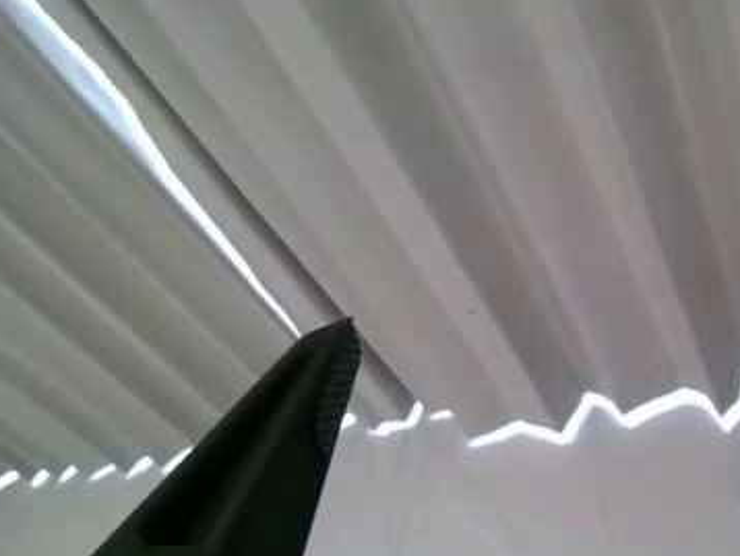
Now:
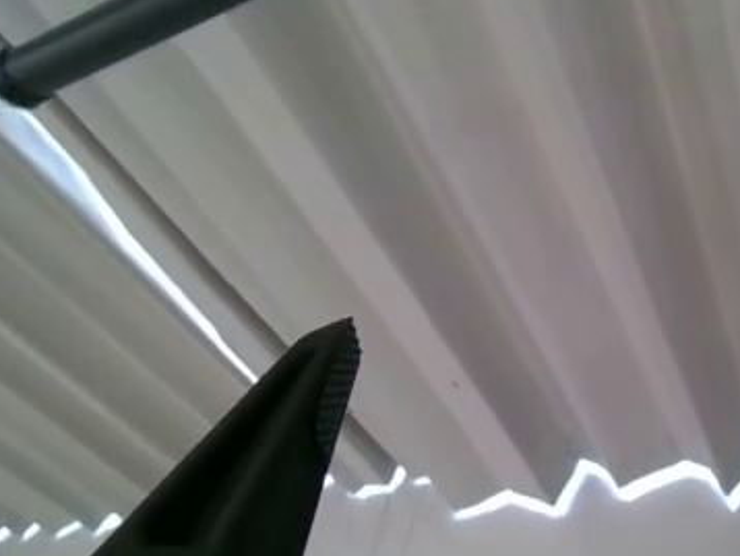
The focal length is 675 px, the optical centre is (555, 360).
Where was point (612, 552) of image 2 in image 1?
[616, 472]
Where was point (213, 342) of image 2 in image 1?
[251, 284]
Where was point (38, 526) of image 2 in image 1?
[74, 468]
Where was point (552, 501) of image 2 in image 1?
[560, 429]
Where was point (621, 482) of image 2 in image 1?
[624, 410]
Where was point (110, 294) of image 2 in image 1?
[154, 234]
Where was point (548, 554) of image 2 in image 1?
[557, 476]
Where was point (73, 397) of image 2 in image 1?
[114, 338]
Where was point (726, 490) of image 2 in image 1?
[721, 413]
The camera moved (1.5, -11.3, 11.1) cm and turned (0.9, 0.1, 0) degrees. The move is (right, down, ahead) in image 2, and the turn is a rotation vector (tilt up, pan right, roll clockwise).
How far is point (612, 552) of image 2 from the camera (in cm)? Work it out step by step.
Match in image 1: (616, 472)
Lens distortion: small
Corrected for the turn = (616, 472) rotated by (-0.9, -0.1, 0) degrees = (615, 483)
Shift in y = 483 − 552 = -69 px
Pixels from centre = 483 − 360 = 123 px
Depth = (focal length × move down − pixels from centre × move ahead) / shift = (675 × (-11.3) − 123 × 11.1) / (-69) = (-7627.5 − 1365.3) / (-69) = -8992.8 / (-69) = 130.3 cm
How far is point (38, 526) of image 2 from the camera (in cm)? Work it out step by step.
Match in image 1: (74, 468)
Lens distortion: small
Corrected for the turn = (74, 468) rotated by (-0.9, -0.1, 0) degrees = (71, 479)
Shift in y = 479 − 526 = -47 px
Pixels from centre = 479 − 360 = 119 px
Depth = (focal length × move down − pixels from centre × move ahead) / shift = (675 × (-11.3) − 119 × 11.1) / (-47) = (-7627.5 − 1320.9) / (-47) = -8948.4 / (-47) = 190.4 cm
